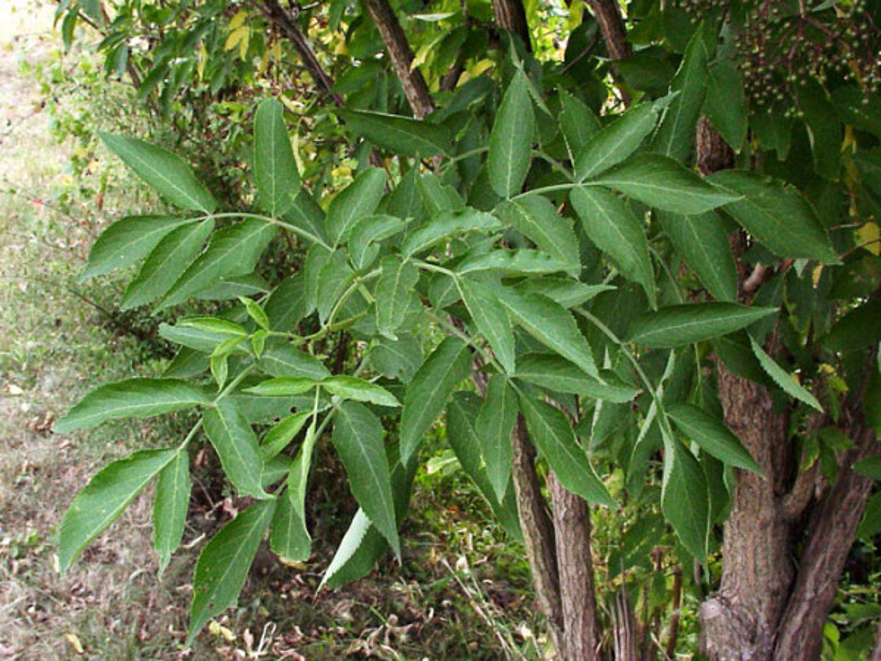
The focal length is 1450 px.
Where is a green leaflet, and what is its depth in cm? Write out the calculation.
Position in the image: (131, 401)
Endpoints: (55, 423), (200, 388)
Size in the image = √((200 − 55)² + (423 − 388)²) = 149 px
Real size ≈ 9.5 cm
Distance = focal length × real size ÷ size in the image = 1450 × 9.5 ÷ 149 = 92.4 cm
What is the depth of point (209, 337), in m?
0.943
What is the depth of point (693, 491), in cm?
107.1
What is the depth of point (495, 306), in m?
0.898
